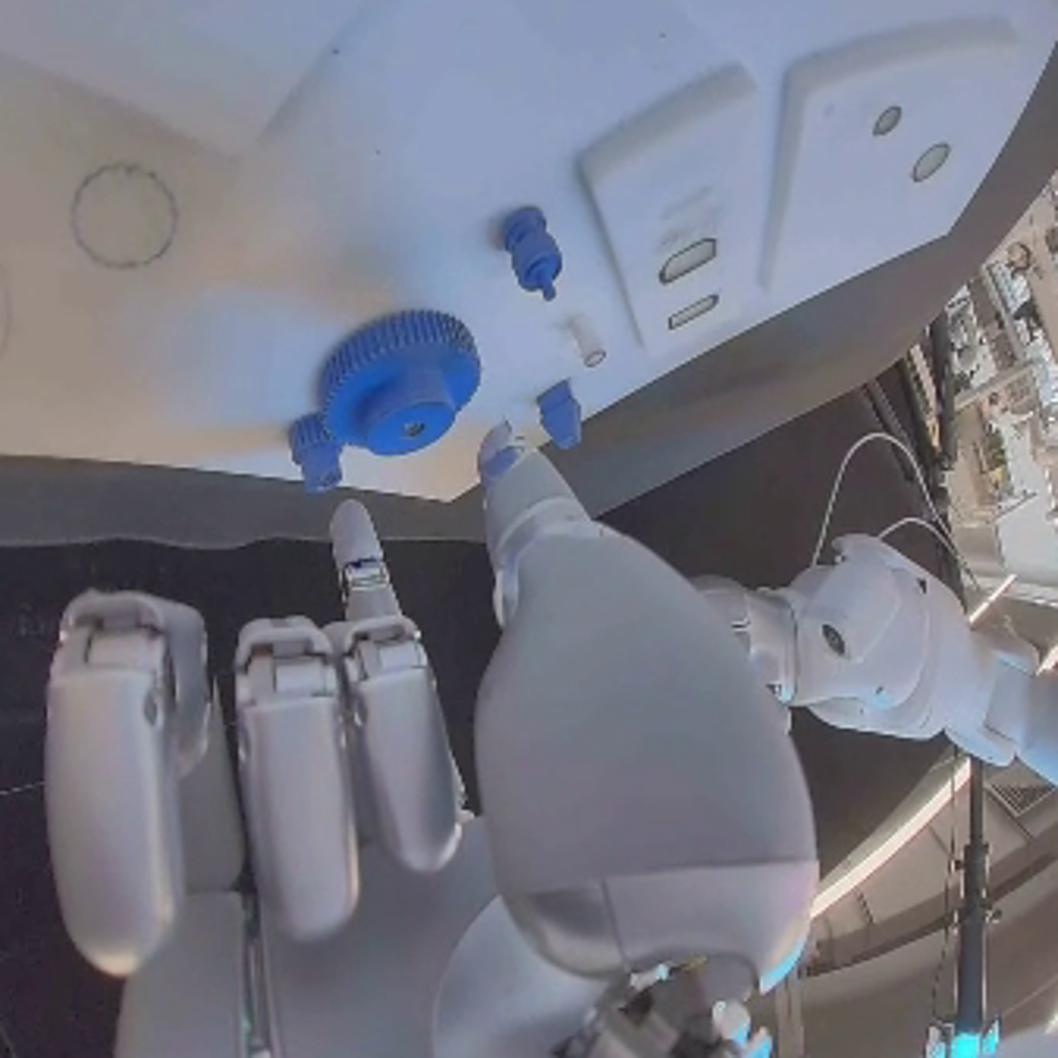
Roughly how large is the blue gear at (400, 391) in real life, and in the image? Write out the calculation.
Physical span ≈ 4.6 cm
Edge pixels: (400, 315), (400, 453)
Span in the image = 453 - 315 = 138 px
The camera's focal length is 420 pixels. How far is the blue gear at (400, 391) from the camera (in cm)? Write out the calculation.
Depth = focal length · physical span / span in the image = 420 · 4.6 / 138 = 14.0 cm
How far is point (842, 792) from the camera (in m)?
0.780
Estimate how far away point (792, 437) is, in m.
0.543
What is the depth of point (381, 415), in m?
0.140
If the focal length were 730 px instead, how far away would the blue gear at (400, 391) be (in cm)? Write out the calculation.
Depth = focal length · physical span / span in the image = 730 · 4.6 / 138 = 24.3 cm
